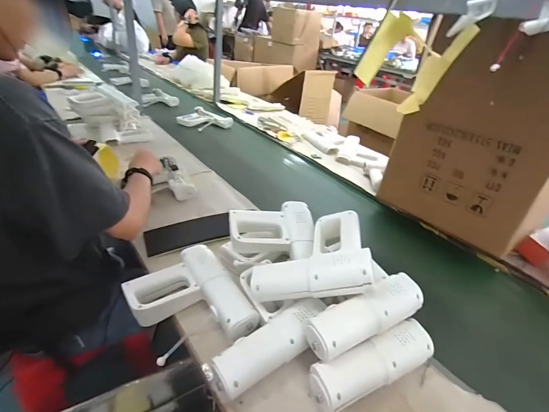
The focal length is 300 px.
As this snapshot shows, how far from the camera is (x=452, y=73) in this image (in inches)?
28.44

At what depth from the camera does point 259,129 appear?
1.480 meters

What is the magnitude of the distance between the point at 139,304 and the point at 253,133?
1076 millimetres

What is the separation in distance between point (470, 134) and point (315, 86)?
5.470ft

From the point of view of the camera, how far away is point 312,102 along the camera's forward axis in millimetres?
2324

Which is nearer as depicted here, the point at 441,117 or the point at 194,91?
the point at 441,117

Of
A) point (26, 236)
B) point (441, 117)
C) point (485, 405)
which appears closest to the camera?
point (485, 405)

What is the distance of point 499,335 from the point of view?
699mm

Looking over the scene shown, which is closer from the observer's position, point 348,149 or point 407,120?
point 407,120

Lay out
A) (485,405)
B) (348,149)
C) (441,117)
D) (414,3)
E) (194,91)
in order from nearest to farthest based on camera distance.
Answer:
(414,3) < (485,405) < (441,117) < (348,149) < (194,91)

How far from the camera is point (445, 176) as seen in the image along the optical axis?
2.596 ft

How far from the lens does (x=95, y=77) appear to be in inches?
93.56

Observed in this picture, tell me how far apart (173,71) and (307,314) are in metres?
2.458

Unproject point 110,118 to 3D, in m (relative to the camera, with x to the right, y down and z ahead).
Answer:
(-0.695, -0.372, 1.280)

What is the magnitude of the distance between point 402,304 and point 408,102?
1.056 ft

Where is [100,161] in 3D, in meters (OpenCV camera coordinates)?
(-0.523, -0.135, 0.907)

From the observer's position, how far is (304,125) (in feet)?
5.037

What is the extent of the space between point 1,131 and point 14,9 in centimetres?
26.1

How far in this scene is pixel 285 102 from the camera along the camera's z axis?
2.669 meters

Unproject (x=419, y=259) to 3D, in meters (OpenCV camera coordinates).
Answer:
(0.417, 0.153, 0.868)

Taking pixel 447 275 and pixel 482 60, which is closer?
pixel 482 60

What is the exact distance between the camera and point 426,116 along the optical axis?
792 millimetres

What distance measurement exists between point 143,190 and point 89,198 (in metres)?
0.202
